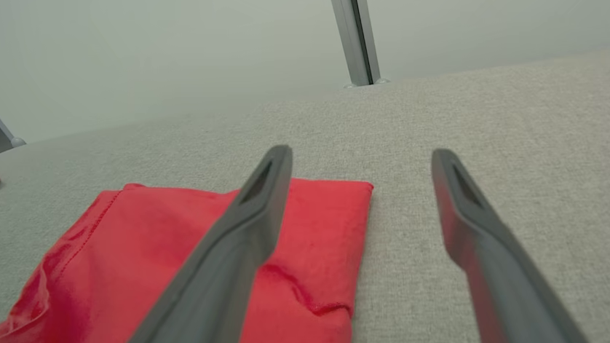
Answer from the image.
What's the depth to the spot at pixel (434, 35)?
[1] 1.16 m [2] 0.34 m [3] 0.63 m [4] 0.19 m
[3]
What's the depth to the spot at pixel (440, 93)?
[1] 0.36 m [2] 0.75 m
[1]
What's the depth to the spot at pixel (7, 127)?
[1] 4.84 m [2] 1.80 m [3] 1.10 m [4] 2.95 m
[3]
